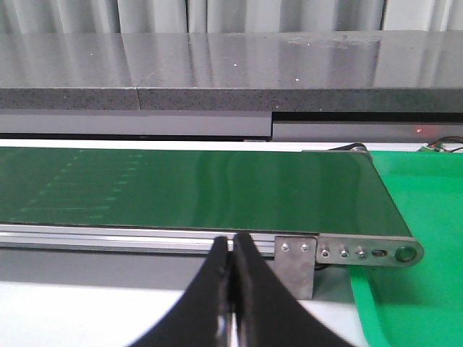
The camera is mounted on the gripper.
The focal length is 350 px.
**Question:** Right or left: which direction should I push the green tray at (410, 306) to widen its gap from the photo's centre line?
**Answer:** Right.

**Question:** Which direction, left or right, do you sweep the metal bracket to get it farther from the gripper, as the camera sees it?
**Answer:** Right.

